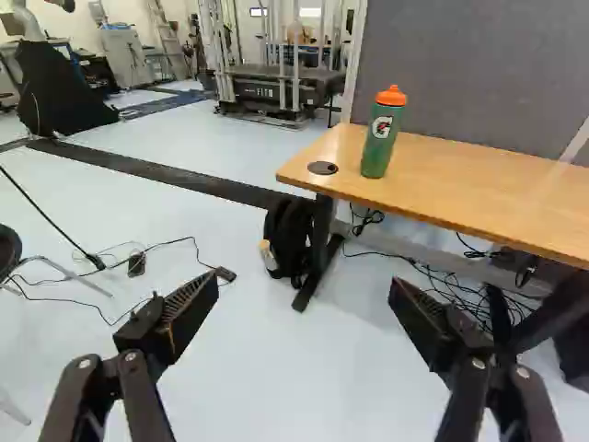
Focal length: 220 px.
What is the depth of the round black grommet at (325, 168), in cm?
66.0
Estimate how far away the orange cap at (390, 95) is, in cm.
48.6
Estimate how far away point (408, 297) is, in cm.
15.1
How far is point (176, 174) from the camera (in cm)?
206.2
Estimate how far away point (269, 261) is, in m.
1.141
